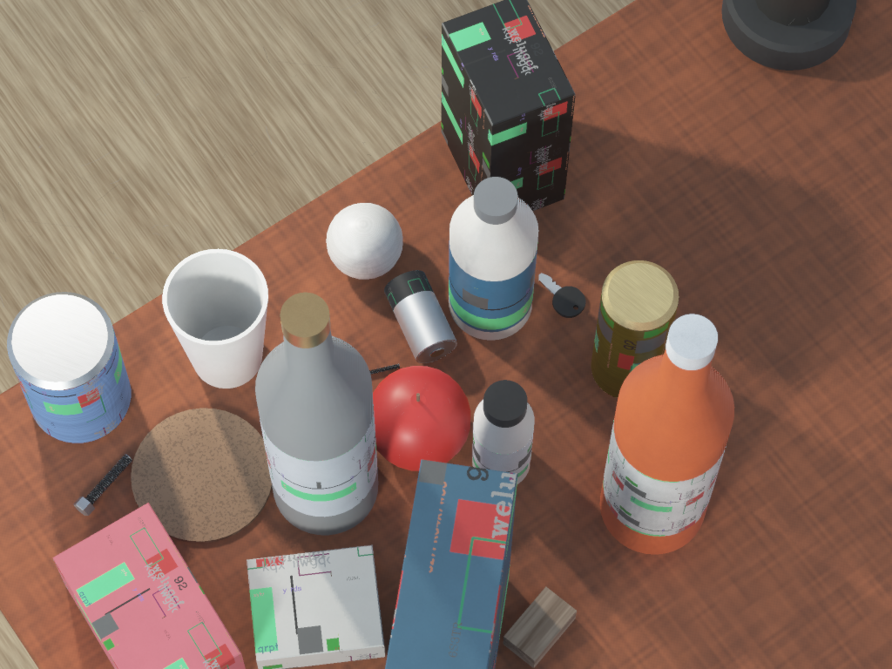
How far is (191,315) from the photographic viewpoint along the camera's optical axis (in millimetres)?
1758

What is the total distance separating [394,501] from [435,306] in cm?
14.7

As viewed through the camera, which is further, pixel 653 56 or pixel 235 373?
pixel 653 56

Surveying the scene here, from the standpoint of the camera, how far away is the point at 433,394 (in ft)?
5.601

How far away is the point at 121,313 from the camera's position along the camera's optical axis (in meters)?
2.601

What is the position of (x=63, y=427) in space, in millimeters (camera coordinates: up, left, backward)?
(-66, 273, -1731)

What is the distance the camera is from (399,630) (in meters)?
1.483

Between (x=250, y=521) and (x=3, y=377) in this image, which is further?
(x=3, y=377)

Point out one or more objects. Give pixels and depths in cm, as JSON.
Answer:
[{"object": "block", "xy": [539, 627], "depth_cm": 169.0}, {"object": "ball", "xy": [364, 240], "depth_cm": 177.0}]

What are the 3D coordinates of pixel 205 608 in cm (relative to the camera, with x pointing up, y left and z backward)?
(-18.6, 16.3, -164.7)

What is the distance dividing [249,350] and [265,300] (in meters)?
0.046

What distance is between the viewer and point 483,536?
4.947ft

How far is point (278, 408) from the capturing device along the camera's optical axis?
1.557m

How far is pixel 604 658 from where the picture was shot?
170.1cm

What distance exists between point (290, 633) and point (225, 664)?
0.200 ft

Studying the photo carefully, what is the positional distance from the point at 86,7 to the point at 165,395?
3.534 ft

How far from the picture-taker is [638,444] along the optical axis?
5.127ft
